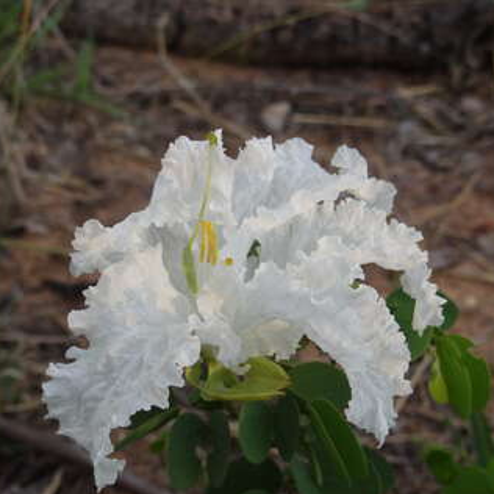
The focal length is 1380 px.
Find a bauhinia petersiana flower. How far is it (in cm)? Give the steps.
Pixel: (238, 286)
Opposite edges: (50, 368), (410, 227)
Span in pixels = √((410 - 50)² + (368 - 227)²) = 387 px
Actual span ≈ 7.6 cm
Distance = focal length × actual span / span in pixels = 1380 × 7.6 / 387 = 27.1 cm
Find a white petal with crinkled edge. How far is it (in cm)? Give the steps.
Pixel: (122, 355)
Opposite edges: (97, 486), (160, 249)
Span in pixels = √((160 - 97)² + (486 - 249)²) = 245 px
Actual span ≈ 4.7 cm
Distance = focal length × actual span / span in pixels = 1380 × 4.7 / 245 = 26.5 cm
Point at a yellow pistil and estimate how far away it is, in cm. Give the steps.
Pixel: (202, 229)
Opposite edges: (193, 293), (214, 135)
Span in pixels = √((214 - 193)² + (293 - 135)²) = 159 px
Actual span ≈ 3.2 cm
Distance = focal length × actual span / span in pixels = 1380 × 3.2 / 159 = 27.8 cm
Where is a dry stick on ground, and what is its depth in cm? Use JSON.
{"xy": [55, 449], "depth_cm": 38.0}
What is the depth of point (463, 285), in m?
0.49
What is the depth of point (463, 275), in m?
0.49
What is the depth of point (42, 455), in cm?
39.6
